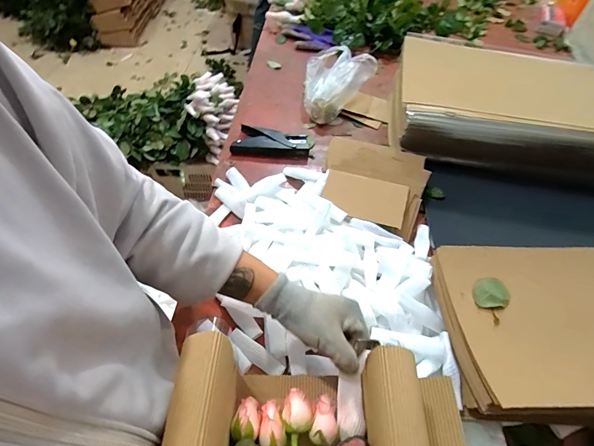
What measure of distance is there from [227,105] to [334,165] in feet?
2.837

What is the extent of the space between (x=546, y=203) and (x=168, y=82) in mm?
2463

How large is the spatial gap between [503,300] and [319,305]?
0.830 feet

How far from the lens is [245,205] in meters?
0.615

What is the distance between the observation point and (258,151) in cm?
73.5

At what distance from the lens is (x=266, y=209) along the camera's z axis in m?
0.613

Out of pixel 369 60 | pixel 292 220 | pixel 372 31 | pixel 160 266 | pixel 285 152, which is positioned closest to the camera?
pixel 160 266

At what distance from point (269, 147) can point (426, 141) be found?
30.5 centimetres

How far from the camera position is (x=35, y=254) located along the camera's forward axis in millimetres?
201

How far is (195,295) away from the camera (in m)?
0.390

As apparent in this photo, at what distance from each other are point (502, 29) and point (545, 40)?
13.5 cm

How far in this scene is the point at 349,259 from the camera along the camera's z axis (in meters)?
0.525

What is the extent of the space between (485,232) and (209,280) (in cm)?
50.8

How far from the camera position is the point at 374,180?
63.1 cm

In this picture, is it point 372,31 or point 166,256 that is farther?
point 372,31

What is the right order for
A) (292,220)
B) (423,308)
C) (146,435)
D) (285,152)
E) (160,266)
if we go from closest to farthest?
(146,435)
(160,266)
(423,308)
(292,220)
(285,152)

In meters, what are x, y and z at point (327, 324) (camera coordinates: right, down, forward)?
(0.033, 0.108, 0.381)

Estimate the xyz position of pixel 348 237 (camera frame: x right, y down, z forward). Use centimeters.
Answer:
(7.9, 2.2, 55.4)

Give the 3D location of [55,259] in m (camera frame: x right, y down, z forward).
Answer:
(-0.148, 0.023, 0.218)

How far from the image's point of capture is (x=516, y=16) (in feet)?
4.212

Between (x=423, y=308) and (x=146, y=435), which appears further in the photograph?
(x=423, y=308)

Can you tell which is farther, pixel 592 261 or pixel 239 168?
pixel 239 168

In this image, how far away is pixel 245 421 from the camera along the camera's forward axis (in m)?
0.355
